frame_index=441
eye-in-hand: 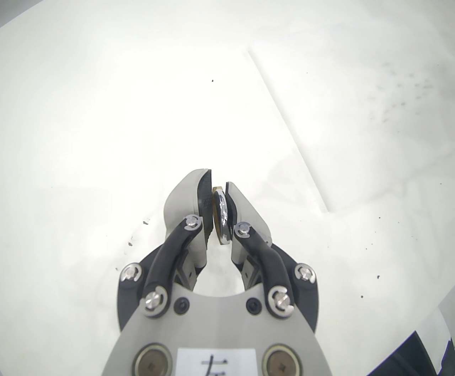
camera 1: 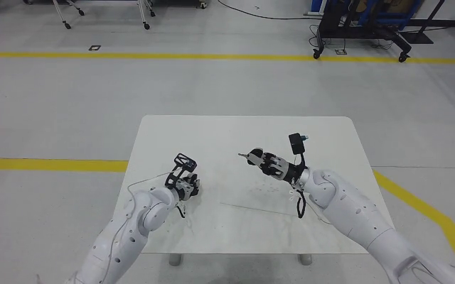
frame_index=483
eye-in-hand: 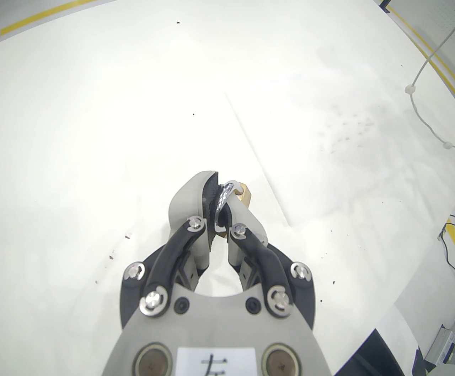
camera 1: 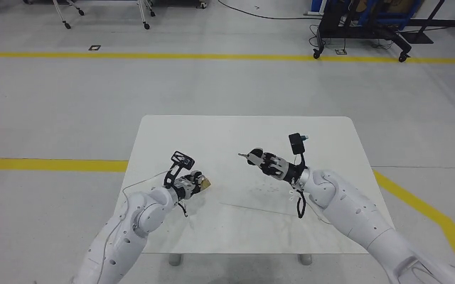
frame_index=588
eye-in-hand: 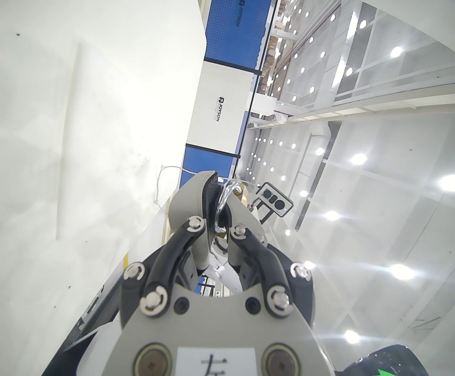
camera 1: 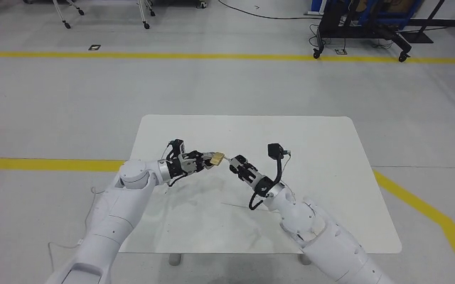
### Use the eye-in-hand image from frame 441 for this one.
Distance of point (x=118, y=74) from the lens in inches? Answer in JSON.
{"estimate_in": 7}

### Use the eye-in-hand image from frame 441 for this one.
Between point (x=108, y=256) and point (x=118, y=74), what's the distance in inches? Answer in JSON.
{"estimate_in": 7}

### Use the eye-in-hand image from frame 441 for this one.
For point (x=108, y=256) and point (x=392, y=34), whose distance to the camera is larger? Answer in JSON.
{"estimate": "point (x=392, y=34)"}

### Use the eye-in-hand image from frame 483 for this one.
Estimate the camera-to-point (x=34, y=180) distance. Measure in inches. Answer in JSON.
{"estimate_in": 7}

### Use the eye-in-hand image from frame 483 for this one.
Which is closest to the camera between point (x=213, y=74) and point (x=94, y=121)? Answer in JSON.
{"estimate": "point (x=94, y=121)"}

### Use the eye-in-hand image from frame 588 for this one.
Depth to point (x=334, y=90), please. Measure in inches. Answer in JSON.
{"estimate_in": 273}

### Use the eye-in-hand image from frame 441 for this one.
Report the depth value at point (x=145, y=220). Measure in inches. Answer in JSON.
{"estimate_in": 6}

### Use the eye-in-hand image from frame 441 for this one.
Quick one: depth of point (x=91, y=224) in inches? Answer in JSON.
{"estimate_in": 6}

